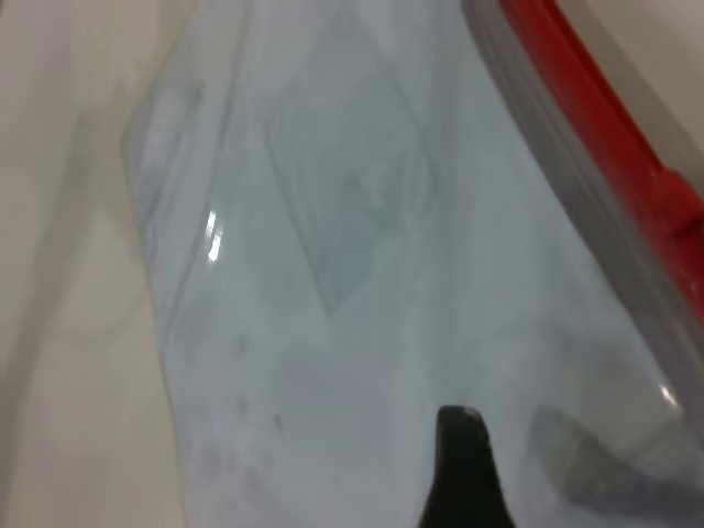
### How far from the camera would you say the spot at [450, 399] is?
About 18.6 centimeters

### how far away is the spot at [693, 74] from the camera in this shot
About 13.7 centimeters

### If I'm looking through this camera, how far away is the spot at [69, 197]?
About 42.6 centimeters

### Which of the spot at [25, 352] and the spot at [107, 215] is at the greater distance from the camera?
The spot at [25, 352]

